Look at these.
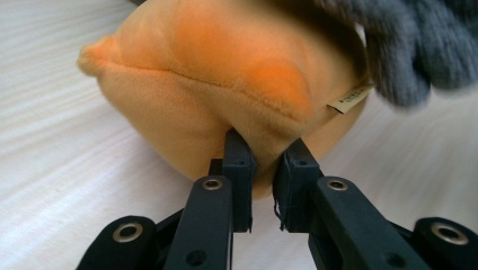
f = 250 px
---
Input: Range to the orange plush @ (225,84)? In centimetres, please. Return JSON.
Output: {"value_cm": 9.7}
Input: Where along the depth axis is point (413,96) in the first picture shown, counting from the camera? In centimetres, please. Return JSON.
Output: {"value_cm": 10.7}
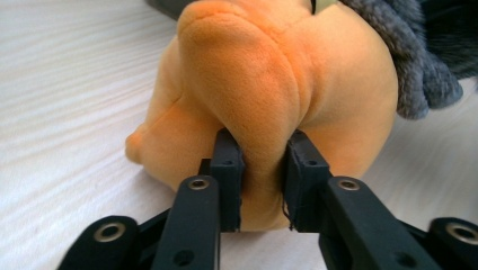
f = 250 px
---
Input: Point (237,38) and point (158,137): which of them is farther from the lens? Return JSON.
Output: {"value": "point (158,137)"}
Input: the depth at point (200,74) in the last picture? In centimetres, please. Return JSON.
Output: {"value_cm": 8.1}
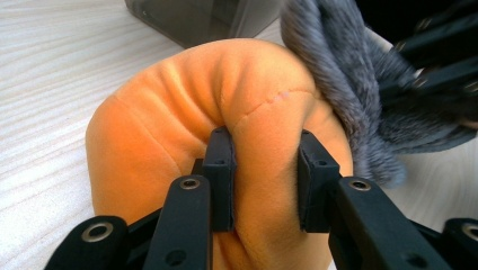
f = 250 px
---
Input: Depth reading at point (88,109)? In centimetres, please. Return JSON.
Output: {"value_cm": 17.5}
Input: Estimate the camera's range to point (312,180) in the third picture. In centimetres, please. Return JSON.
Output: {"value_cm": 7.6}
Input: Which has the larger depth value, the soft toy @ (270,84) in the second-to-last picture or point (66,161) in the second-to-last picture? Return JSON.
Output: {"value": "point (66,161) in the second-to-last picture"}
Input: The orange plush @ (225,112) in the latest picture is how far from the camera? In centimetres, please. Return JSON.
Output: {"value_cm": 9.9}
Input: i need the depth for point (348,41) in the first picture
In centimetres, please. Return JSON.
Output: {"value_cm": 10.0}
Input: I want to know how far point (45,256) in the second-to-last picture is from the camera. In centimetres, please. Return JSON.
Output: {"value_cm": 11.7}
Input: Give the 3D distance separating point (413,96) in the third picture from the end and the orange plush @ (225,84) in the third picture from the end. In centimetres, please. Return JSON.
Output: {"value_cm": 8.2}
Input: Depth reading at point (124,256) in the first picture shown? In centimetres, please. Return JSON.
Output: {"value_cm": 5.0}
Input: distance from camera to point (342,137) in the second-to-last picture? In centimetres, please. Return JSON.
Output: {"value_cm": 10.2}
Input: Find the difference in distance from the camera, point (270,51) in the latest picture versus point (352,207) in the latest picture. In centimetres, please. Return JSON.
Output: {"value_cm": 4.6}
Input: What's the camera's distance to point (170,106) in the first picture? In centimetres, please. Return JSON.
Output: {"value_cm": 10.9}
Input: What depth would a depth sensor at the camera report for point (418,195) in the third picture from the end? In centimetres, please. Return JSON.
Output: {"value_cm": 18.6}
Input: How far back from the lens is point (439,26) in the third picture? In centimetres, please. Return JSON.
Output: {"value_cm": 15.2}
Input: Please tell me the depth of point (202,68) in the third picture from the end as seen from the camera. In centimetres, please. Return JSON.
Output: {"value_cm": 9.9}
